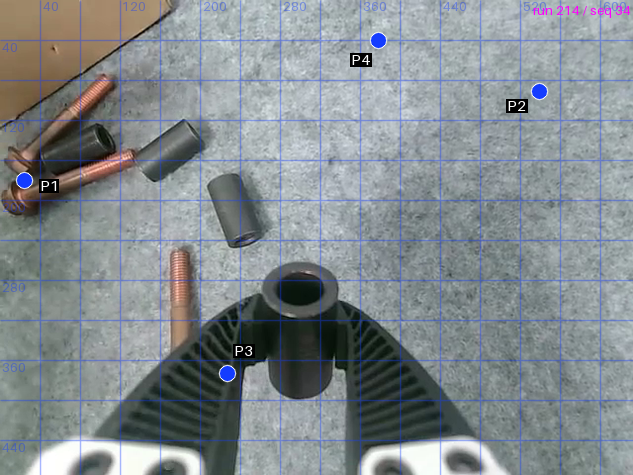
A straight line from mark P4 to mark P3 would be 20.7 cm long.
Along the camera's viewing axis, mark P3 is 9.8 cm out.
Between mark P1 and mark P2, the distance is 28.9 cm.
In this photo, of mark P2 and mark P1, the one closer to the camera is mark P2.
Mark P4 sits 24.5 cm from the camera.
